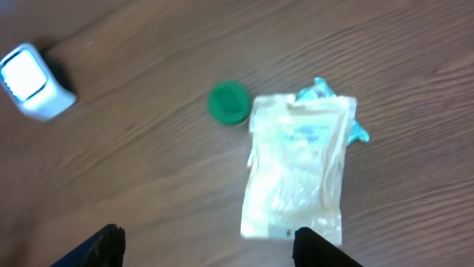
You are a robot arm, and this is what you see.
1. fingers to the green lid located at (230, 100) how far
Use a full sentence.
Measured from the fingertips, the green lid located at (230, 100) is 313mm away.
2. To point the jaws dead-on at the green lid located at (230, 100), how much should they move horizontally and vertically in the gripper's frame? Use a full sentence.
The in-plane displacement from the gripper axis to the green lid located at (230, 100) amounts to 21mm to the right and 32mm down.
